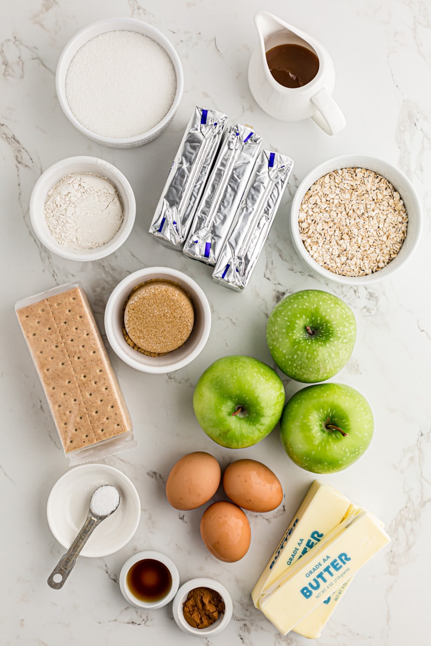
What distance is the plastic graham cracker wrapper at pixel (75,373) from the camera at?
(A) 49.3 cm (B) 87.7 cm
A
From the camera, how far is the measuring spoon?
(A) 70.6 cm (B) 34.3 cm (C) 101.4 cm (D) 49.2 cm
D
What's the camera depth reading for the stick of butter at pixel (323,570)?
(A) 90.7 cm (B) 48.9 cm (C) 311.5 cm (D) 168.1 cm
B
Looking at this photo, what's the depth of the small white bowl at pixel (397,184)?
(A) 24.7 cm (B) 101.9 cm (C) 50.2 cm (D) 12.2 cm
C
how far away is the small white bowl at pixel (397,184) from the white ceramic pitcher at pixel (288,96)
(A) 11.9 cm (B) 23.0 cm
A
